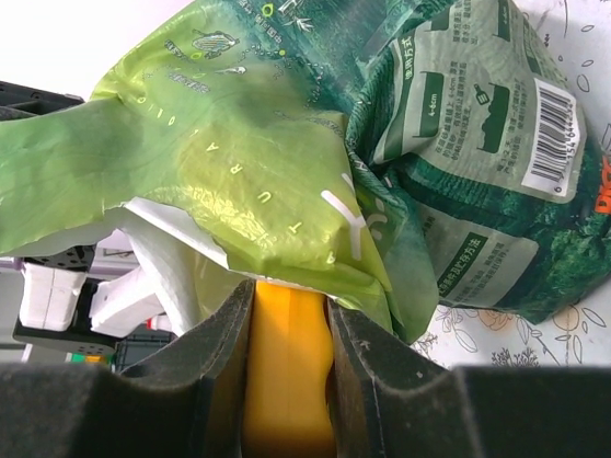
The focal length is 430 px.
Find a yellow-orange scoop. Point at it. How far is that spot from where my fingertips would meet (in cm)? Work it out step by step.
Where the fingertips would meet: pixel (292, 290), depth ≈ 14.9 cm
Yellow-orange scoop: pixel (287, 427), depth ≈ 9.0 cm
Forward = object depth - fingertip depth = 9.0 - 14.9 = -5.9 cm
Right of the fingertips ≈ 0.0 cm
Down from the fingertips ≈ 2.1 cm
Total distance = √(forward² + right² + down²) = √((-5.9)² + 0.0² + 2.1²) = 6.3 cm
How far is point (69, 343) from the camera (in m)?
0.55
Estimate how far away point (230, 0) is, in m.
0.19
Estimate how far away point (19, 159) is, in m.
0.13
